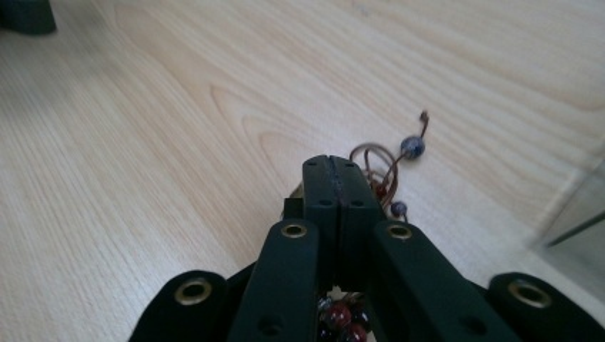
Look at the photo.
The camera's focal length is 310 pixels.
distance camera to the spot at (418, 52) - 176mm
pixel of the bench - (143, 143)
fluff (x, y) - not in the image
